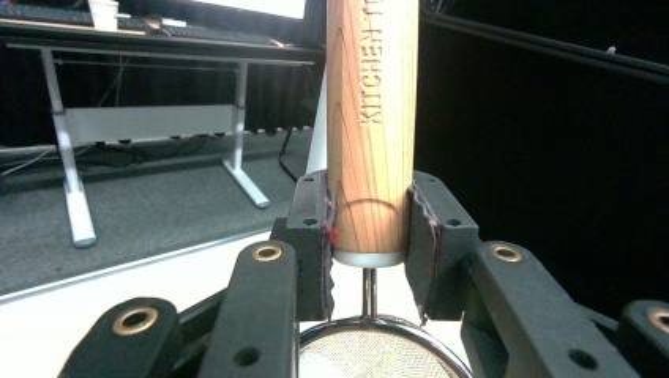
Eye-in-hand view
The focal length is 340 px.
depth from camera for the spot at pixel (x=469, y=33)
Report lengths in meters.
1.08 m.
Estimate the true distance between the spot at pixel (x=112, y=62) and the spot at pixel (x=149, y=226). Report lengths in meters.
0.80 m.
Need the closer of the spot at pixel (x=112, y=62) and the spot at pixel (x=49, y=221) to the camera.
The spot at pixel (x=49, y=221).
Distance to the spot at pixel (x=18, y=189) exceeds distance to the spot at pixel (x=212, y=355) by how much (meters)?
1.41 m.
What depth would a depth sensor at the camera report for the spot at pixel (x=240, y=186) (meters)?
1.82 m.
What depth would a depth sensor at the camera report for the spot at pixel (x=149, y=226) (meters)?
1.43 m.
